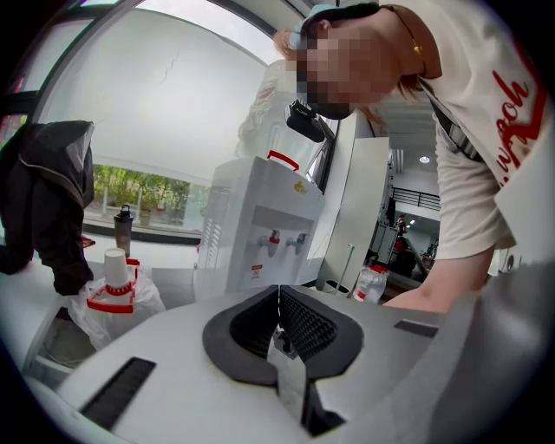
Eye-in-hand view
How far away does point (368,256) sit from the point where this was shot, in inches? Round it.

46 inches

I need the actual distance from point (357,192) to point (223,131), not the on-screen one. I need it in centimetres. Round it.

139 centimetres

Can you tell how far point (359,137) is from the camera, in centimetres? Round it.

146 centimetres

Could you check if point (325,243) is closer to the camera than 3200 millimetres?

Yes

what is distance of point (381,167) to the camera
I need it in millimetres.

1094 millimetres

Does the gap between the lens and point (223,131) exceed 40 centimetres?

Yes

